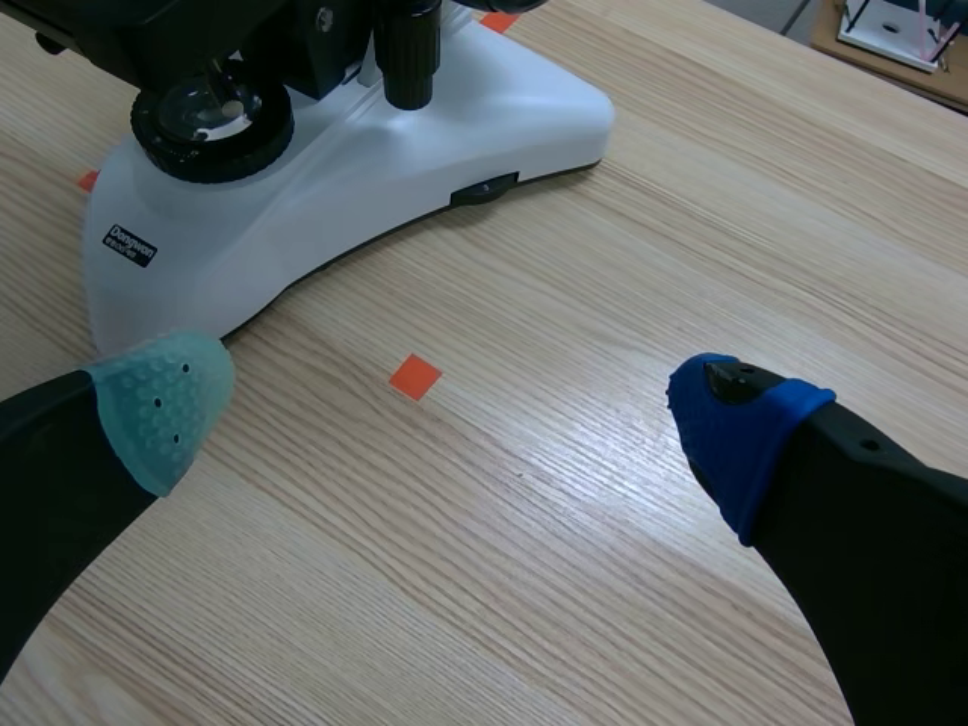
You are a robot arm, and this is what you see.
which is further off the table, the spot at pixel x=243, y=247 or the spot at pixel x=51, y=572 The spot at pixel x=51, y=572
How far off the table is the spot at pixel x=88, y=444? ~18.6 centimeters
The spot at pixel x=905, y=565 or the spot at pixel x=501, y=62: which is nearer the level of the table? The spot at pixel x=501, y=62
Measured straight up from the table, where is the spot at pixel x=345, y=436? ~0.0 centimeters
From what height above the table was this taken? ~27.3 centimeters
